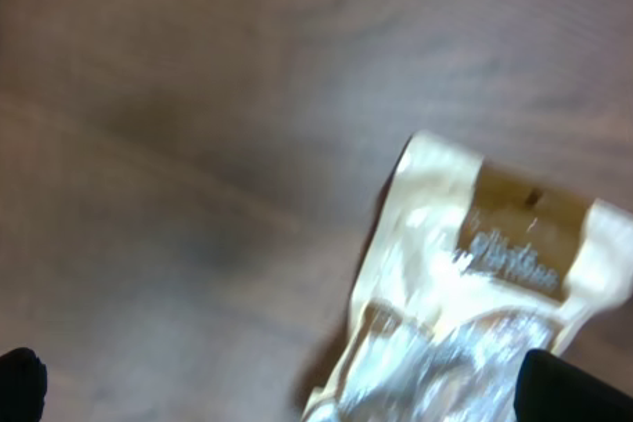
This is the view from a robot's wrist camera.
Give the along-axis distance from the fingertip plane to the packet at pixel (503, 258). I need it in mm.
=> around 145mm
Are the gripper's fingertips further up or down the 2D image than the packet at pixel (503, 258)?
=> down
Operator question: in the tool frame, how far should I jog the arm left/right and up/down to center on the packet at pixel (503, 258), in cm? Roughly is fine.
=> right: 13cm and down: 6cm
